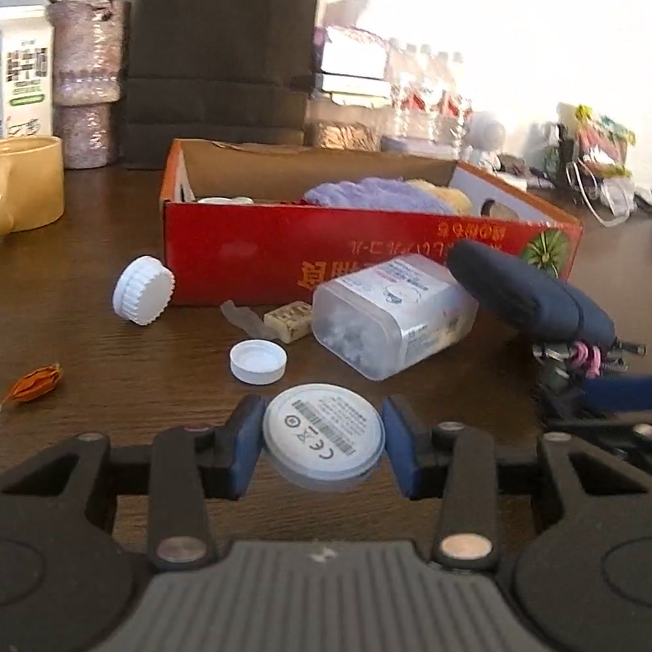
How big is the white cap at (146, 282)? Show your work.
True size ≈ 3.9 cm
Edges: (130, 320), (157, 259)
Apparent size = √((157 - 130)² + (320 - 259)²) = 67 px
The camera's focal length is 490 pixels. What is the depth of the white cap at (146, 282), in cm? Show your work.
Distance from the camera = focal length × true size / apparent size = 490 × 3.9 / 67 = 28.5 cm
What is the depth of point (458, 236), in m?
0.334
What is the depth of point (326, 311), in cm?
27.8
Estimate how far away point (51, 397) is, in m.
0.214
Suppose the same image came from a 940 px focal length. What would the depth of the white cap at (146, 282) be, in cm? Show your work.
Distance from the camera = focal length × true size / apparent size = 940 × 3.9 / 67 = 54.7 cm
